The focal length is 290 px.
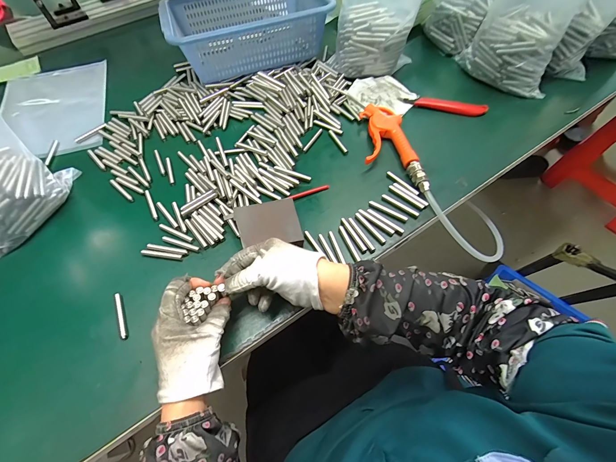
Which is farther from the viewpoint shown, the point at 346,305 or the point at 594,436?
the point at 346,305

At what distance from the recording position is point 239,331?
1.127 feet

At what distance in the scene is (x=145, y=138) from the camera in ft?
1.690

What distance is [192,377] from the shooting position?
272mm

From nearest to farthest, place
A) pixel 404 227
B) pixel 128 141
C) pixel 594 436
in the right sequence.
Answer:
pixel 594 436
pixel 404 227
pixel 128 141

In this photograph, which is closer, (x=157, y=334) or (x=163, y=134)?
(x=157, y=334)

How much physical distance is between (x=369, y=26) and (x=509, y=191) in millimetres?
1213

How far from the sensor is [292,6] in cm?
65.9

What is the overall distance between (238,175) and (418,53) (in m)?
0.534

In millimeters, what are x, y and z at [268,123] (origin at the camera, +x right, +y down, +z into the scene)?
(-70, -190, 516)

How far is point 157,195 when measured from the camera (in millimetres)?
446

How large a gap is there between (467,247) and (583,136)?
1576mm

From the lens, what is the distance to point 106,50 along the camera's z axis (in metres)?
0.726

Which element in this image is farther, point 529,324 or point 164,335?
point 164,335

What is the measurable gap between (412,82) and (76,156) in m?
0.723

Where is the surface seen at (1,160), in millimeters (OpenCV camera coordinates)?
(-411, -94, 392)

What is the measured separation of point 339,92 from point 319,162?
6.58 inches

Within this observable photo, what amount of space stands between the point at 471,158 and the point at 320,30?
361 millimetres

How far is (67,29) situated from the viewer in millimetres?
678

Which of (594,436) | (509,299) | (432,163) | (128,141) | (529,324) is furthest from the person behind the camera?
(128,141)

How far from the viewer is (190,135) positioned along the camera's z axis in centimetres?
51.0

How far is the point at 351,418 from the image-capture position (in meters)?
0.396

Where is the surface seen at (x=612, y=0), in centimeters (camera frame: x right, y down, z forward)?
(47.9, -36.3, 46.0)
